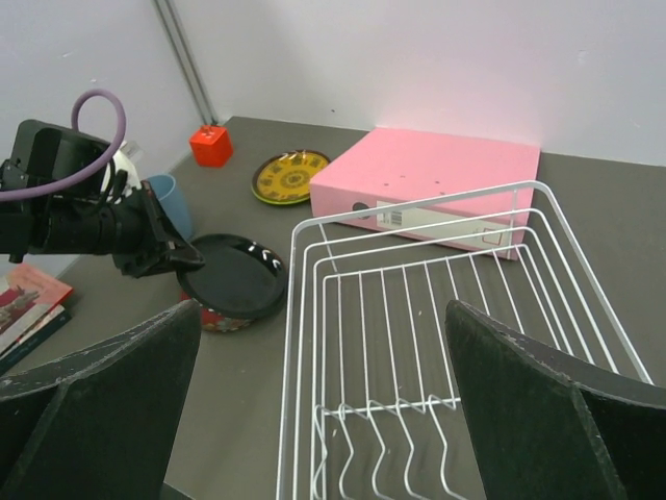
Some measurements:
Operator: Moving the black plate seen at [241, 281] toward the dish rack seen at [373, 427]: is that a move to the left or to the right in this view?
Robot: Right.
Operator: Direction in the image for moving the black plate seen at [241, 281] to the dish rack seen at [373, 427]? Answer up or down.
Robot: Down.
